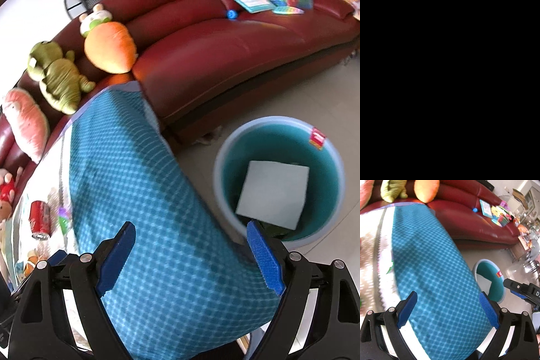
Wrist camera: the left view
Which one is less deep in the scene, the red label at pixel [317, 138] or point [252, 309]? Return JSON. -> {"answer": "point [252, 309]"}
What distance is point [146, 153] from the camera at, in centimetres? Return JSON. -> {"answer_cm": 27.7}
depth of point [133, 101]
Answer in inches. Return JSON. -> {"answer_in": 19.0}
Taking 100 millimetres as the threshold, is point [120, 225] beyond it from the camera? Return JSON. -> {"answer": true}
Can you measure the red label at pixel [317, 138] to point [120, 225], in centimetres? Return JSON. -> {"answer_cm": 36.3}
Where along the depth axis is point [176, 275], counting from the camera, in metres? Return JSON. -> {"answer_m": 0.182}
